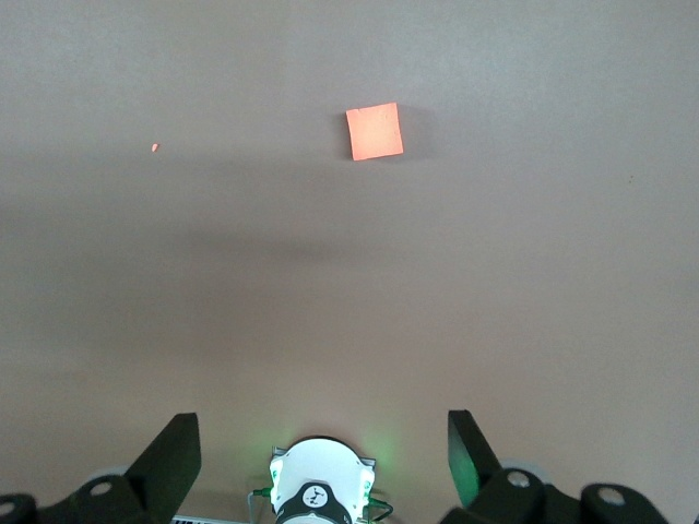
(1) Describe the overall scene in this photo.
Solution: A plain greyish surface fills most of the view, with a small block and a tiny speck lying on it. Along the bottom edge are two dark gripper fingers with a white, rounded device between them, and a greenish glow shows around the device.
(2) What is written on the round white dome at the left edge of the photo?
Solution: The white dome is at the bottom centre of the photo, not the left edge, and it has a round logo on its front.
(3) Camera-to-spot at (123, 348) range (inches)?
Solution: 28.0in
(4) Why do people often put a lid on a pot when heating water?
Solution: A lid traps heat and steam, so the water boils faster.
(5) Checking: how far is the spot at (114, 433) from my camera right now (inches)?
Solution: 30.7in
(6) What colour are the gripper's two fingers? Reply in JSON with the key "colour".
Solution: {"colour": "black"}
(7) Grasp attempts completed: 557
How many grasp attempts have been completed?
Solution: A total of 557 grasp attempts have been completed.
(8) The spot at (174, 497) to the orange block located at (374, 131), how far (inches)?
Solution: 18.9in
